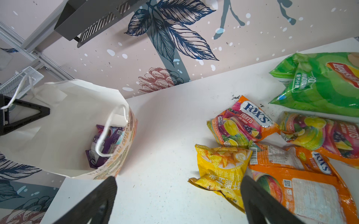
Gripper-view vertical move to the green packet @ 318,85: up
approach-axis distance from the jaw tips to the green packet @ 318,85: 18.4 cm
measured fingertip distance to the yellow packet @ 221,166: 22.6 cm
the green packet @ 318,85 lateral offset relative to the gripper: 28.6 cm to the right
